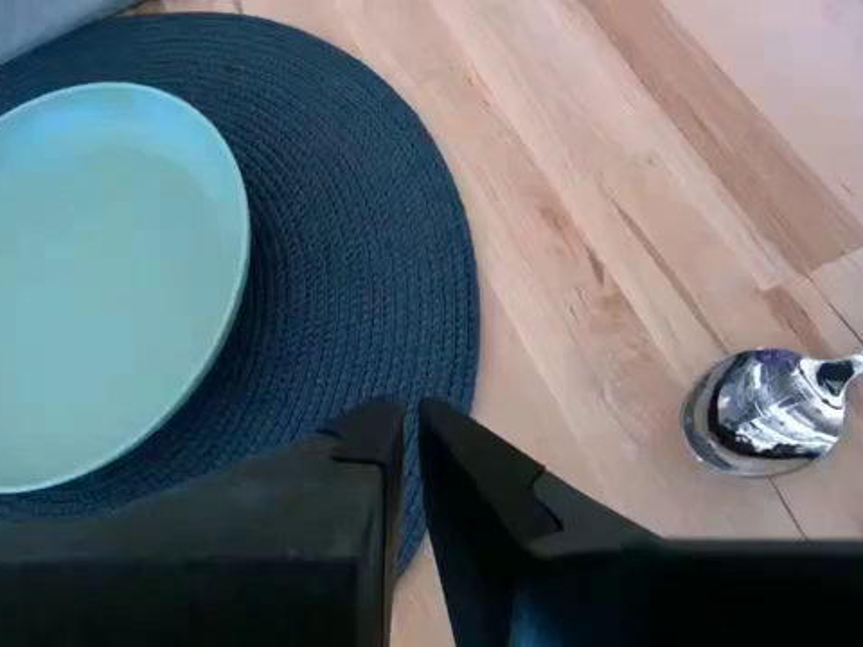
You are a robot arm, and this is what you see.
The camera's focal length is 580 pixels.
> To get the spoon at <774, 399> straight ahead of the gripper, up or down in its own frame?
Down.
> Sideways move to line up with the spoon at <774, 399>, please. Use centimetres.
12.5 cm right.
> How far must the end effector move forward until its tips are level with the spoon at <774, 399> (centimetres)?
About 7.2 cm.
